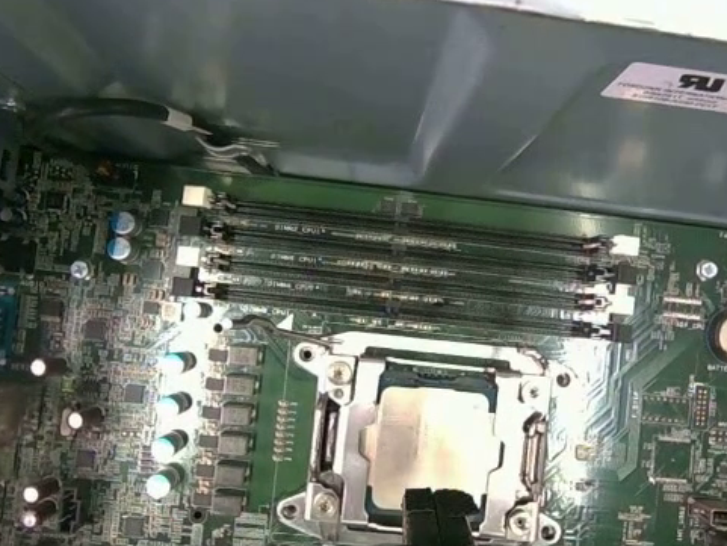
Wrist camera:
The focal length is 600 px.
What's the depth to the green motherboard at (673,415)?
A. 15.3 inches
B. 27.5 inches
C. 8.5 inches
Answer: C
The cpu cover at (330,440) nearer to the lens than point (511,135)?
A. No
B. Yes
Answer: A
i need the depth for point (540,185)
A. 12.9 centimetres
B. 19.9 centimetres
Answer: B
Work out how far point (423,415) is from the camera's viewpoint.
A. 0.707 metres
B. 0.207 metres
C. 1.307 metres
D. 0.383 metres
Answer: B
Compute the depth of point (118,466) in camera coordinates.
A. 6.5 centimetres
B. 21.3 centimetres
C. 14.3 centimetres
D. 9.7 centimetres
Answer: B
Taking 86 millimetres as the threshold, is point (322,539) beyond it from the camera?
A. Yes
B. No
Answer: A
